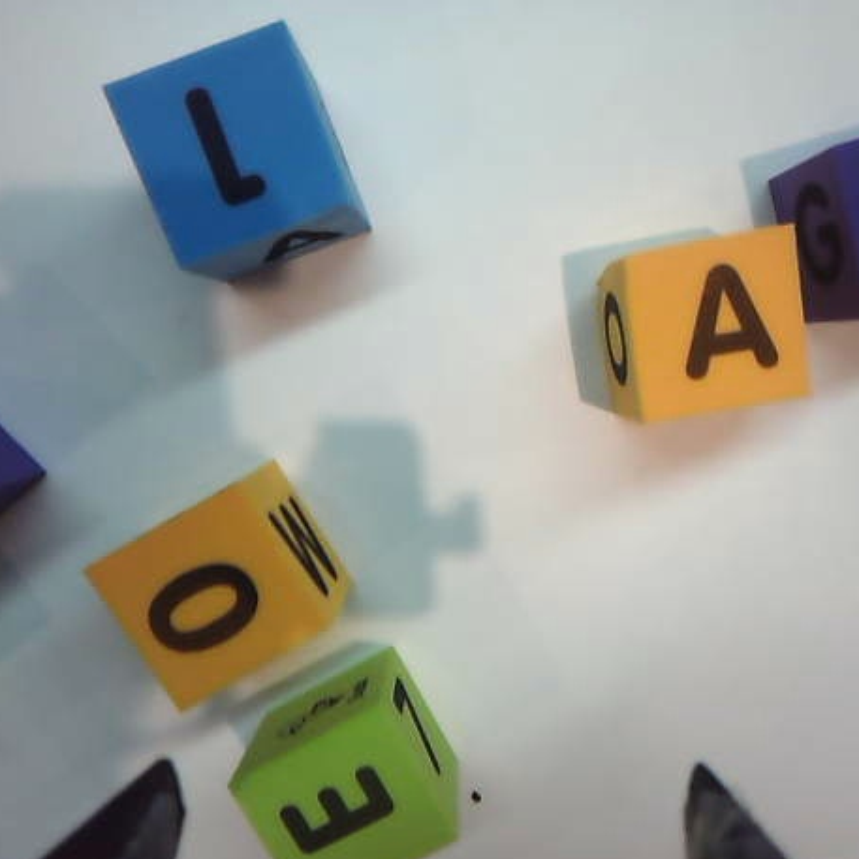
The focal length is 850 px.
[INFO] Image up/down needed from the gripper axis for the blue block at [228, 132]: Up.
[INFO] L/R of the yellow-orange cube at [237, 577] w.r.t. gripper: Left.
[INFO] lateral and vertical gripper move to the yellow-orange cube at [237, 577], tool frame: 0.070 m left; 0.069 m down.
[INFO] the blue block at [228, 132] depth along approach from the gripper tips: 0.173 m.
